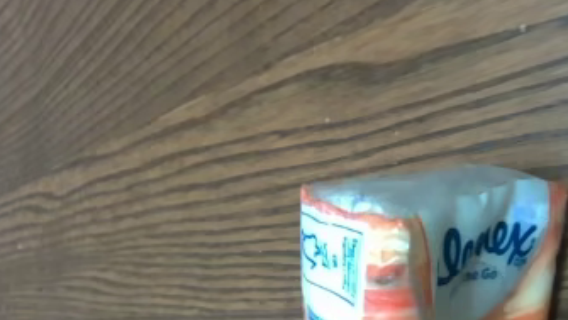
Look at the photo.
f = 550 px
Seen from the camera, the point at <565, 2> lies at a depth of 104 mm.
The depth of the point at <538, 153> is 108 mm.
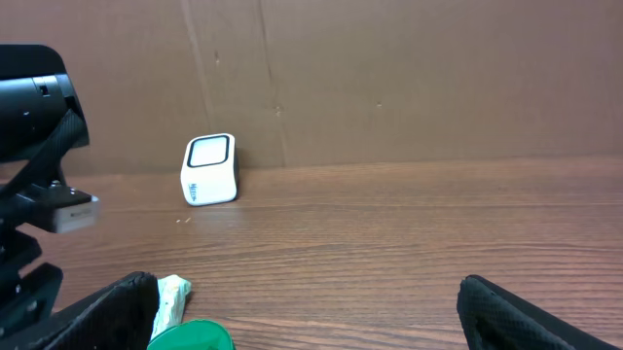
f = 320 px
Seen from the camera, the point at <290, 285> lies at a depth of 352 mm.
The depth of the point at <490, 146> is 574 mm.
